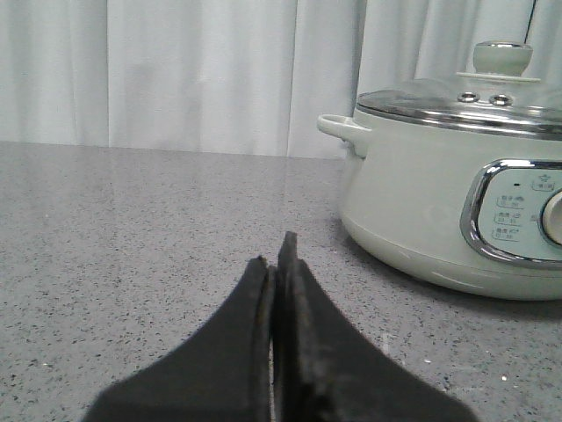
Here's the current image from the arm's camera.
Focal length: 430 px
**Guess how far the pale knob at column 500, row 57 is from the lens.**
36.3 centimetres.

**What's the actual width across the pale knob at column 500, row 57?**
2.7 centimetres.

